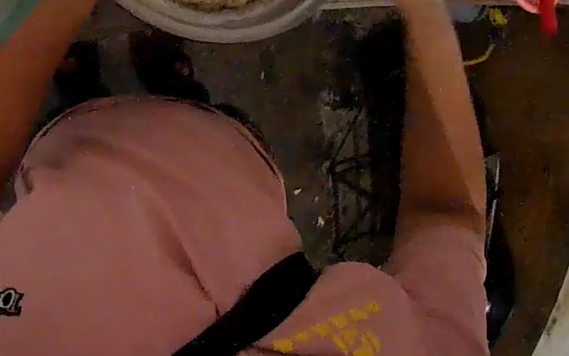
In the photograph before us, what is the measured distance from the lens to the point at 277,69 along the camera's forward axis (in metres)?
1.382

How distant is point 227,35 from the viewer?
0.429 m

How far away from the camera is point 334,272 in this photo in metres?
0.258

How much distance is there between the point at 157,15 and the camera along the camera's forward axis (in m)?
0.402

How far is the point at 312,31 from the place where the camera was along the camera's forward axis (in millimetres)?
1372

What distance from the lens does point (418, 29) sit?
1.111ft

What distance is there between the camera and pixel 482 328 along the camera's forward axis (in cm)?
26.4

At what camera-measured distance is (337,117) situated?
1.494 metres
